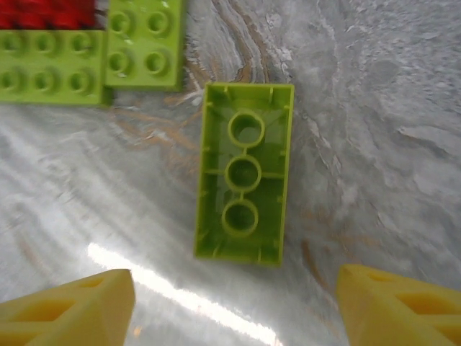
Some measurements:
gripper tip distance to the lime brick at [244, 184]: 35mm
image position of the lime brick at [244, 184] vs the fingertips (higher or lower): higher
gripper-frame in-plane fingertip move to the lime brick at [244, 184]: right: 4mm and up: 22mm
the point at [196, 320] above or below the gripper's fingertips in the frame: below
